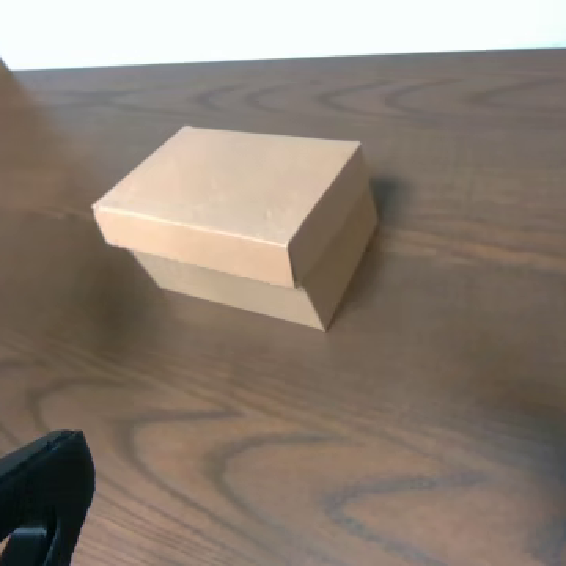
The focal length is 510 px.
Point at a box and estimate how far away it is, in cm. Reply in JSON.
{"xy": [242, 214], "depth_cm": 38.7}
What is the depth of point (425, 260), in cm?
46.7
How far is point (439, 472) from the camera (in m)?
0.35
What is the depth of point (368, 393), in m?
0.40
